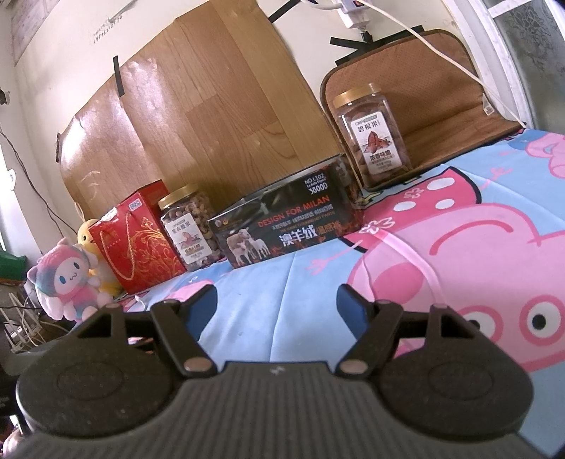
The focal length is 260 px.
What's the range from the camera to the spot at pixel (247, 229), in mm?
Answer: 351 millimetres
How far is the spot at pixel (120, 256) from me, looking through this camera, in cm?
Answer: 52.1 centimetres
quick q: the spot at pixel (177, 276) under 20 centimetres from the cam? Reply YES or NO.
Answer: NO
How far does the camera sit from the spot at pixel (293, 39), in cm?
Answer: 44.6 centimetres
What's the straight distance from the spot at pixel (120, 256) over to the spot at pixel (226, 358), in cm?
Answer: 45.1 centimetres
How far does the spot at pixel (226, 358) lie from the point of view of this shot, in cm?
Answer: 19.5 centimetres
